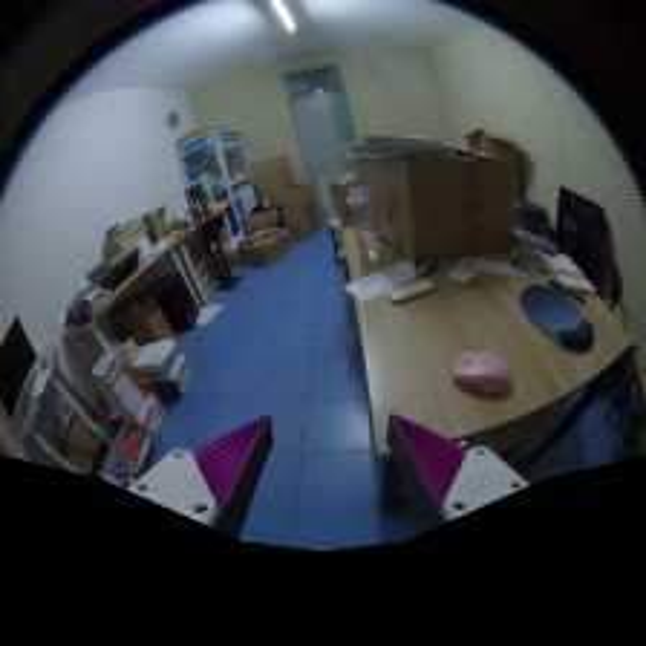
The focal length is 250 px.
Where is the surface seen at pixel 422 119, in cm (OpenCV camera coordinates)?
(151.4, -310.0, 265.1)

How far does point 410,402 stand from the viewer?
34.7 cm

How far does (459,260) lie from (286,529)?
1.147m

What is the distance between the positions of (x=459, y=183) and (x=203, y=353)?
1863mm

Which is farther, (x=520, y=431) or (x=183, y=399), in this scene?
(x=183, y=399)

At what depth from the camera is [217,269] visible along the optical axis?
8.155 feet

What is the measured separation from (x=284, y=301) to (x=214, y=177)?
2174mm

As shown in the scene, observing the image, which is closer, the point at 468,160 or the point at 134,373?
the point at 468,160

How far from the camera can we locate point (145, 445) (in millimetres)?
1014

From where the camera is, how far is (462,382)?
1.112ft

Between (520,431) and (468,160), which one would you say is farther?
(468,160)

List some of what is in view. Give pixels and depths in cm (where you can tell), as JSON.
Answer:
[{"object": "monitor", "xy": [586, 232]}, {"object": "wooden desk", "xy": [434, 341], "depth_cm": 43.2}, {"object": "pink mouse", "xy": [483, 373], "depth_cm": 31.2}, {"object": "door", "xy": [318, 131], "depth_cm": 296.1}]

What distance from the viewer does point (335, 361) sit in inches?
56.58

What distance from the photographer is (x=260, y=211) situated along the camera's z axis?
10.059 feet

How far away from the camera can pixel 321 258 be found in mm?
2659

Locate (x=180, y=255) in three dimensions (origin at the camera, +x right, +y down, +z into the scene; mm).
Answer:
(-1325, -621, 2007)

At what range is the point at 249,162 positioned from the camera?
10.769 ft

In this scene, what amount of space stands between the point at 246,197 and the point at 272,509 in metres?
3.593
